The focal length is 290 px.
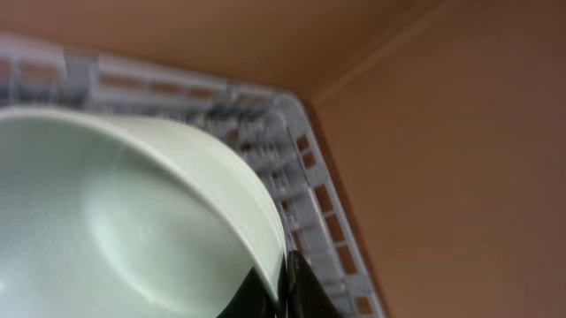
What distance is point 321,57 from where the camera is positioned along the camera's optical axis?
566 mm

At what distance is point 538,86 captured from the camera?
0.427 m

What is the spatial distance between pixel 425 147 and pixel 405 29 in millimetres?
237

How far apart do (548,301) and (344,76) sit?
51.9 cm

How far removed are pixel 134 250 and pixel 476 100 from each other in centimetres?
54.9

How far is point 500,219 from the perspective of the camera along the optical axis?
17.92 inches

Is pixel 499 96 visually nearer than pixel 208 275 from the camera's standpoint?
No

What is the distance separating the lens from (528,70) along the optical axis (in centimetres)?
43.4

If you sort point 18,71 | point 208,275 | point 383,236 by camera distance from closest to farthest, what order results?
point 208,275 < point 18,71 < point 383,236

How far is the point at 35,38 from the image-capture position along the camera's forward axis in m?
0.337

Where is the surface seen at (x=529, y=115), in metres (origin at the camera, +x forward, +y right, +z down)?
(0.434, 0.380, -0.066)

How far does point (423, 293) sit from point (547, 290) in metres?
0.175

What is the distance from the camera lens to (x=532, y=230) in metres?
0.431

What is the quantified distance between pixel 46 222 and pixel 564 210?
0.585 m

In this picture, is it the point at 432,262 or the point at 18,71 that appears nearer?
the point at 18,71

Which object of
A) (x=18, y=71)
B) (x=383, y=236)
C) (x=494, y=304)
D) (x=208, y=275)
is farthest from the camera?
(x=383, y=236)

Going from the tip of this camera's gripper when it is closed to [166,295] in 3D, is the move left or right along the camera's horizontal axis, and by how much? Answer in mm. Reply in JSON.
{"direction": "left", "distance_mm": 54}

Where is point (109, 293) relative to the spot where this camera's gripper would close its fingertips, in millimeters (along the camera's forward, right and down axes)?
(32, -76, 26)

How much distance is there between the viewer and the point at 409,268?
21.19 inches

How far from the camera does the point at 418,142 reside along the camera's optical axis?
0.542 m

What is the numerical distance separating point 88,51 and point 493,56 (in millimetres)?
610

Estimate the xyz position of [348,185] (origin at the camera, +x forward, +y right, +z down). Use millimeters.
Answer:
(634, 151, 59)

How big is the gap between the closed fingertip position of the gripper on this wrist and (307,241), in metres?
0.411

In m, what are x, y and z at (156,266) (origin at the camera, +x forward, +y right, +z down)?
(0.136, -0.059, 0.052)

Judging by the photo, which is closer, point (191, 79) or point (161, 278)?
point (161, 278)

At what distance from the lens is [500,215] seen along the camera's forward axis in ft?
1.496

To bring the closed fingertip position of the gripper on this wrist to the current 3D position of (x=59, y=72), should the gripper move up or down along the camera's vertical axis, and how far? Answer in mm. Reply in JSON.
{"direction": "up", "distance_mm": 116}
